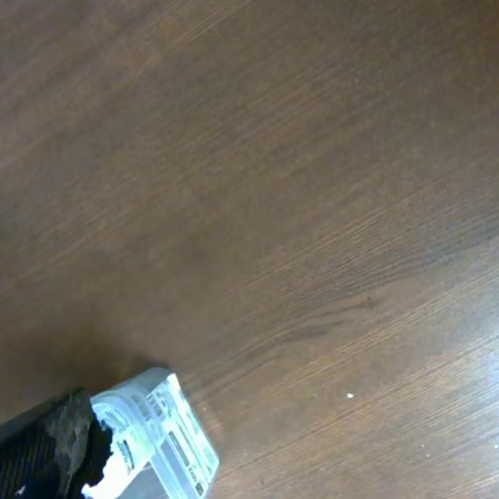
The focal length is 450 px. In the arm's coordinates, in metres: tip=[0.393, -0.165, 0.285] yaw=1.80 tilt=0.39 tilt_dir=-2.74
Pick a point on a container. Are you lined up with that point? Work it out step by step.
Container: at (161, 466)
Going straight down, the gripper lands at: (334, 272)
Offset right in the image ≈ -0.117 m
Offset up in the image ≈ -0.129 m
Image right, in the arm's axes = (cos(yaw), sin(yaw)) = (cos(1.80), sin(1.80)) = (-0.227, 0.974)
Image up, in the arm's axes = (-sin(yaw), cos(yaw)) = (-0.974, -0.227)
Move = offset right * image right + offset up * image up = -0.117 * (-0.227, 0.974) + (-0.129) * (-0.974, -0.227) = (0.152, -0.085) m
Target = tip + move = (0.393, -0.165) + (0.152, -0.085) = (0.545, -0.250) m
Distance to move = sqrt(0.152^2 + (-0.085)^2) = 0.174 m
Lined up (within 0.02 m)? 0.174 >= 0.02, so no
